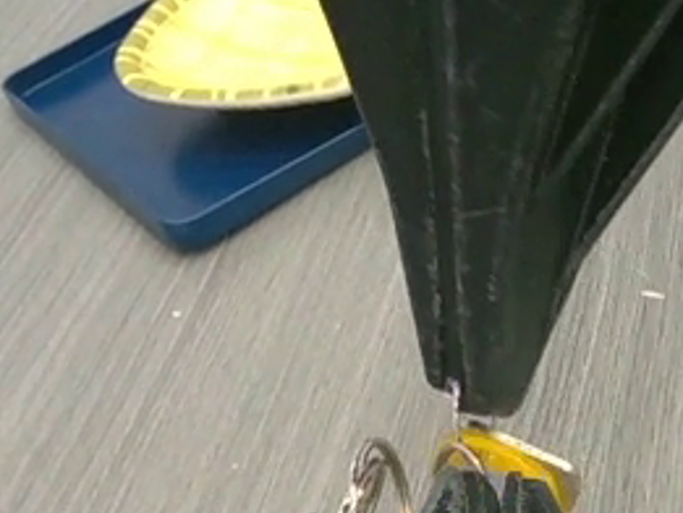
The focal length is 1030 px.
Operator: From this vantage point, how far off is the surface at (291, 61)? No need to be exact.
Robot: Looks like 54cm.
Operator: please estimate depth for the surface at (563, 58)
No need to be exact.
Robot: About 12cm.
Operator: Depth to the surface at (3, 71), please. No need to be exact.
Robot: Roughly 63cm.
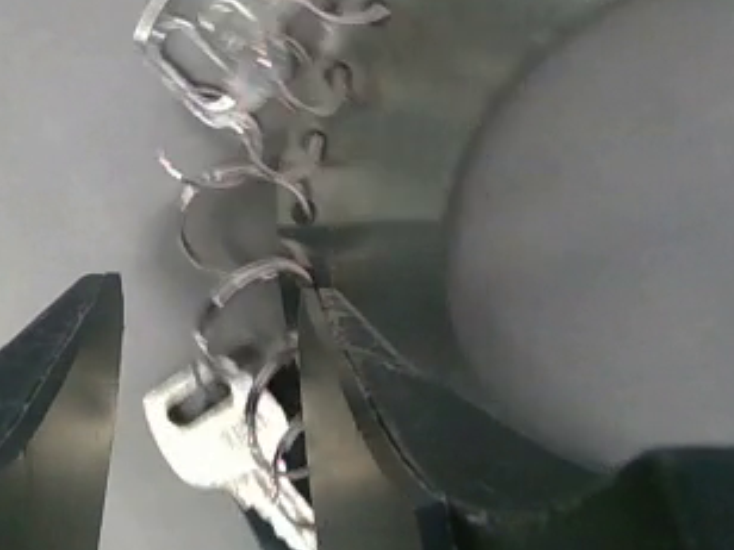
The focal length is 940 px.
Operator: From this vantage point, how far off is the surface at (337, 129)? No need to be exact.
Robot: Looks like 15cm.
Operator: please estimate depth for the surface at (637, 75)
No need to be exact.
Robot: About 14cm.
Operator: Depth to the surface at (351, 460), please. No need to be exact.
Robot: Roughly 10cm.
